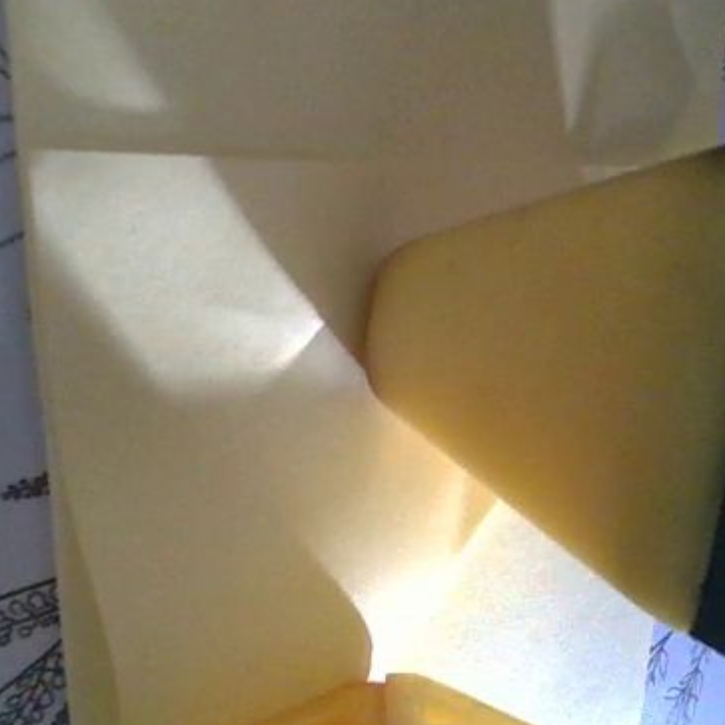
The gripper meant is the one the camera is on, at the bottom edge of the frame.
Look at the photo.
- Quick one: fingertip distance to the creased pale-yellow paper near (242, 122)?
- 68 millimeters
